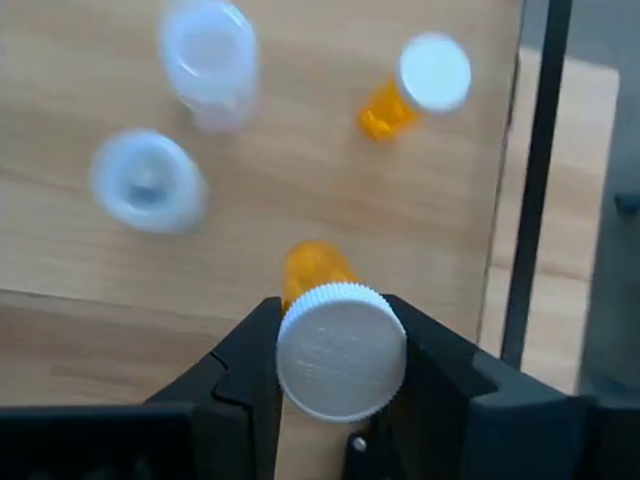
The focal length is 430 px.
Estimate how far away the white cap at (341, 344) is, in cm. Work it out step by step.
True size ≈ 2.7 cm
Endpoints: (341, 283), (341, 422)
Size in the image = 422 − 283 = 139 px
Depth = focal length × true size / size in the image = 430 × 2.7 / 139 = 8.4 cm
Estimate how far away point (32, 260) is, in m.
0.193
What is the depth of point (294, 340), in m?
0.081
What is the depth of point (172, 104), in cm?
20.1
